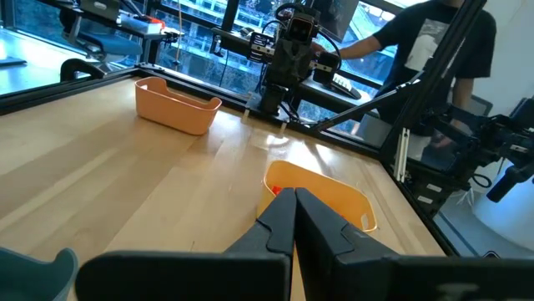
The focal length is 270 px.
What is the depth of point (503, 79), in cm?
268.9
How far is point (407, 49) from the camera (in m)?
1.054
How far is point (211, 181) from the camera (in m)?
0.407
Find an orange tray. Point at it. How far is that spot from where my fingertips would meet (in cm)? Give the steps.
Where the fingertips would meet: pixel (294, 200), depth ≈ 11.0 cm
Orange tray: pixel (165, 107), depth ≈ 49.3 cm
Forward = object depth - fingertip depth = 49.3 - 11.0 = 38.3 cm
Right of the fingertips ≈ -20.0 cm
Down from the fingertips ≈ -10.3 cm
Total distance = √(forward² + right² + down²) = √(38.3² + (-20.0)² + (-10.3)²) = 44.4 cm
